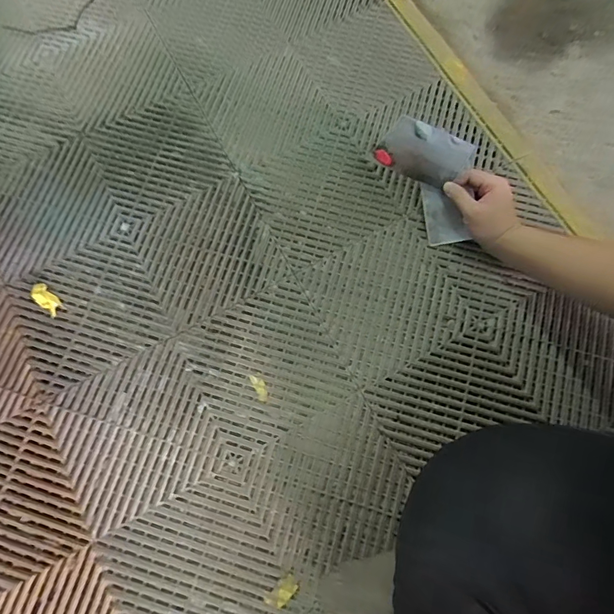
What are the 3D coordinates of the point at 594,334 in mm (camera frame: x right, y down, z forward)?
(416, 39, 572)

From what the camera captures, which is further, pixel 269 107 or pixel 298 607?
pixel 269 107

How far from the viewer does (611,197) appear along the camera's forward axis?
2.059ft

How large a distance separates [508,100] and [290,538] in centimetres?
77.9

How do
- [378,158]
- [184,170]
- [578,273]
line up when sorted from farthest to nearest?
[184,170], [378,158], [578,273]

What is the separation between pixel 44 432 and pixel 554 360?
73.0cm

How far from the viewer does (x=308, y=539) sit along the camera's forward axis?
0.524 m

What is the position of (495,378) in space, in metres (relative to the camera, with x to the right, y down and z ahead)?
(0.268, 0.102, 0.564)

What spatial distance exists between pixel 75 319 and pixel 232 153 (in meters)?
0.370

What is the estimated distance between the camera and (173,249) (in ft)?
2.086

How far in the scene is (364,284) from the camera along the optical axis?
61.4 centimetres

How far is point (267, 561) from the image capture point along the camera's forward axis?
0.519m

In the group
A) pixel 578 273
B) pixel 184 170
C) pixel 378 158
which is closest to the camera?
pixel 578 273

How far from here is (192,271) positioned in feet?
2.050

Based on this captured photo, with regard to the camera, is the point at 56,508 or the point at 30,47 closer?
the point at 56,508

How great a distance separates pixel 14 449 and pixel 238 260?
1.351 feet

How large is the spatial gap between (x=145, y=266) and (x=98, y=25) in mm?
510

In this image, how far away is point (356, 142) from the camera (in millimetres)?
678

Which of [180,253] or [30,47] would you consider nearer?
[180,253]

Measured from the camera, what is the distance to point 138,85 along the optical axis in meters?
0.710

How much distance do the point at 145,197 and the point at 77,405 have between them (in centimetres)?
34.0

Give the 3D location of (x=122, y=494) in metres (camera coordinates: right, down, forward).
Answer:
(-0.251, 0.256, 0.540)

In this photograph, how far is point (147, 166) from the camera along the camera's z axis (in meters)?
0.674
